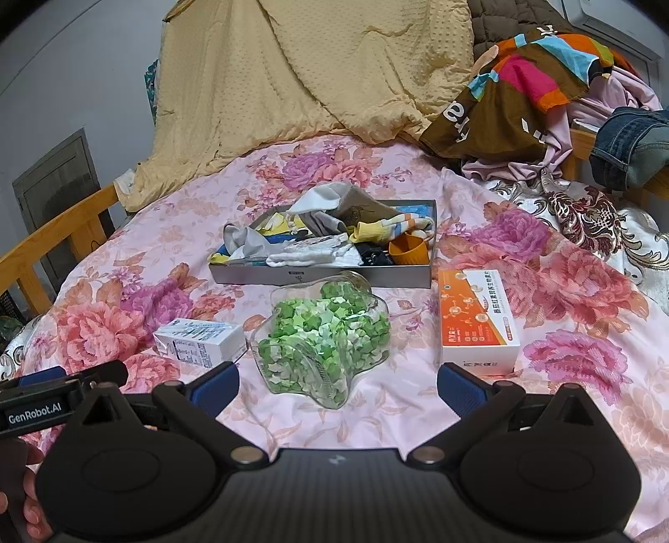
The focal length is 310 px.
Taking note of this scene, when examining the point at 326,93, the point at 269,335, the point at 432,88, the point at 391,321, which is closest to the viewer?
the point at 269,335

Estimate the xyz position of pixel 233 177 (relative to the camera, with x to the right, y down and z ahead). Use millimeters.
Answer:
(-273, -295, 741)

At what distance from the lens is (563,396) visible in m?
0.069

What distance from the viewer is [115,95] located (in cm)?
98.4

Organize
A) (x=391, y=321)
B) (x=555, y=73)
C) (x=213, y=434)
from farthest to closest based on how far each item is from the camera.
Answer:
(x=555, y=73)
(x=391, y=321)
(x=213, y=434)

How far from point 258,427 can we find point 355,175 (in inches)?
24.21

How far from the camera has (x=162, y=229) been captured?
1.768 ft

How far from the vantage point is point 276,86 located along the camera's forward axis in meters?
0.817

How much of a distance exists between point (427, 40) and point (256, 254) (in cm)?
76.9

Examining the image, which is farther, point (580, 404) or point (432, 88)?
point (432, 88)

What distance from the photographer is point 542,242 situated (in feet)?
1.168

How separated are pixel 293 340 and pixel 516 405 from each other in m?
0.235

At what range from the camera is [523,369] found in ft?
0.818

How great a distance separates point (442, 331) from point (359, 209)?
225 millimetres

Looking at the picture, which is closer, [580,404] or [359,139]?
[580,404]

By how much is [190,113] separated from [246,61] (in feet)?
0.945

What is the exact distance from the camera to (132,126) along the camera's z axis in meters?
1.090

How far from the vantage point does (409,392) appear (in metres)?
0.271

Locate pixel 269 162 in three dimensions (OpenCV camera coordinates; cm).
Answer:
(-17.9, -33.5, 75.0)

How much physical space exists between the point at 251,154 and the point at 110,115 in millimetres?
1045

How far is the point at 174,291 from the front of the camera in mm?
437

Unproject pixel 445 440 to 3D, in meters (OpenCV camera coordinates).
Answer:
(0.024, 0.034, 0.061)

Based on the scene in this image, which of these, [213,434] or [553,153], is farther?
[553,153]
